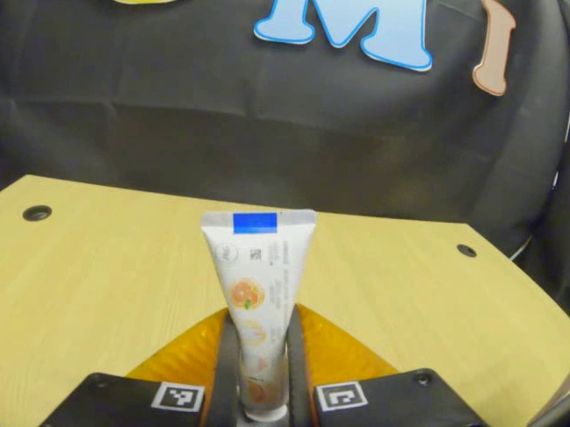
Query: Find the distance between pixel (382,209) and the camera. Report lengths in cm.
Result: 65.5
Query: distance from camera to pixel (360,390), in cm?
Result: 6.9
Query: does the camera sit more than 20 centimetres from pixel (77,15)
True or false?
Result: true
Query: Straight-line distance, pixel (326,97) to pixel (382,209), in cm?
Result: 32.6
